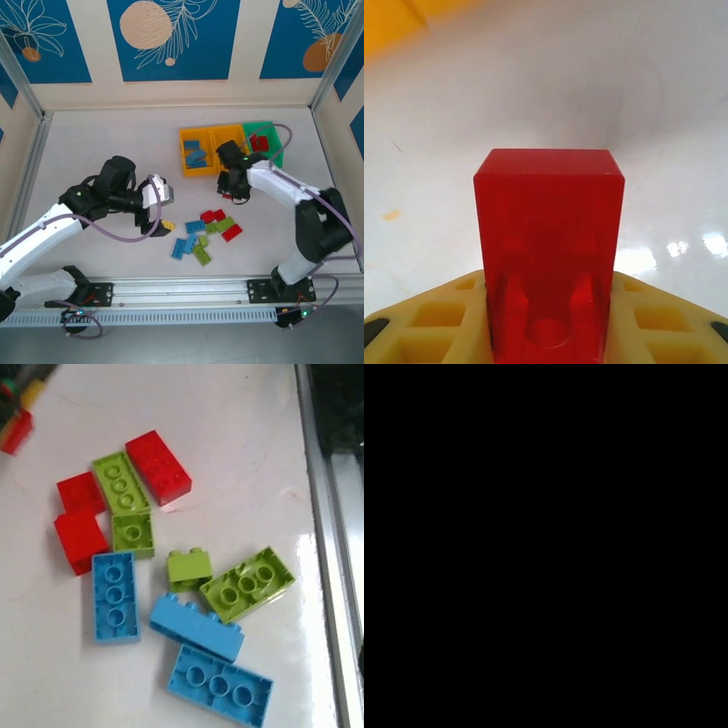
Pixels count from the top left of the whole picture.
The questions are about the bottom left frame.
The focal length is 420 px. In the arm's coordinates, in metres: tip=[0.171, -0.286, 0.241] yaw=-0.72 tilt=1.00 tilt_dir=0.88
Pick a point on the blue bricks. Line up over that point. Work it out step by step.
Blue bricks: at (220, 684)
Where the gripper would land: (168, 712)
Offset right in the picture: about 0.036 m
Offset up in the picture: about 0.015 m
Picture right, in the arm's axes = (cos(yaw), sin(yaw)) = (cos(-0.72), sin(-0.72)) = (0.752, -0.659)
Picture up, in the arm's axes = (-sin(yaw), cos(yaw)) = (0.659, 0.752)
Move = offset right * picture right + offset up * picture up = 0.036 * (0.752, -0.659) + 0.015 * (0.659, 0.752) = (0.037, -0.012) m
Target = tip + move = (0.171, -0.286) + (0.037, -0.012) = (0.208, -0.298) m
Distance to move = sqrt(0.037^2 + (-0.012)^2) = 0.039 m
Already lined up (within 0.02 m)? 0.039 >= 0.02, so no
